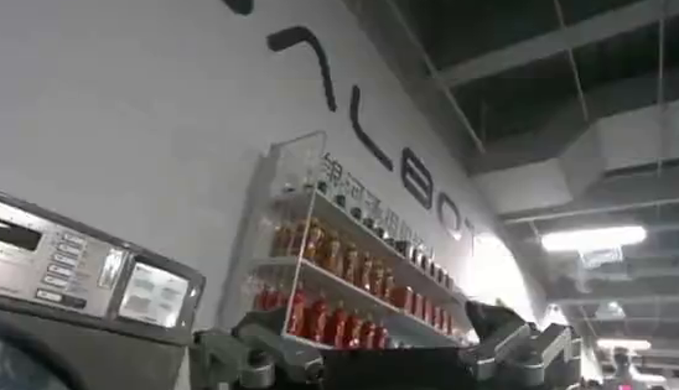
The distance between the lens and the control panel @ (65, 269) is 0.58 metres.
From the lens, the surface at (171, 171) is about 1.72 metres away.
The surface at (486, 109) is at a depth of 5.10 metres.
Taking depth into account, the control panel @ (65, 269) and the surface at (486, 109) are 5.18 metres apart.
Along the camera's viewing axis, the surface at (596, 88) is 4.41 metres out.
Between the surface at (542, 91) and the surface at (206, 166), the one that lies farther from the camera is the surface at (542, 91).
